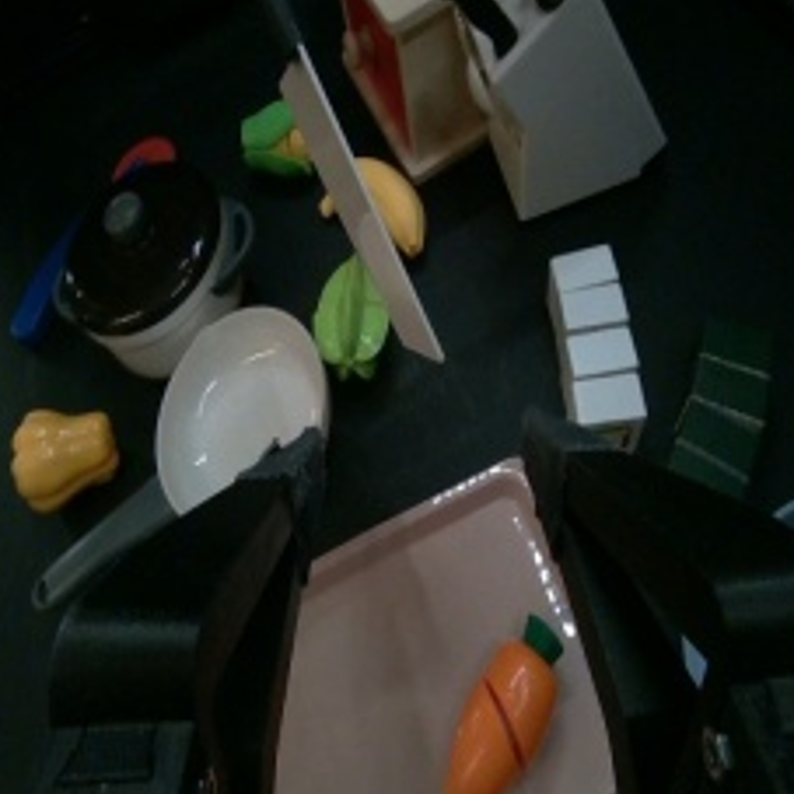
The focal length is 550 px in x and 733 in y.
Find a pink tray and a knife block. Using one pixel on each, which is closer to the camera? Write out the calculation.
Pink tray: at (400, 620), depth ≈ 30.9 cm
Knife block: at (571, 117), depth ≈ 34.7 cm
Depths: 30.9 < 34.7
Answer: pink tray
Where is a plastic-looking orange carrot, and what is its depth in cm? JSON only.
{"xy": [505, 722], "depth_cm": 25.0}
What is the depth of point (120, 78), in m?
0.569
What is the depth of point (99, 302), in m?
0.358
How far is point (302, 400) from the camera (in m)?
0.360
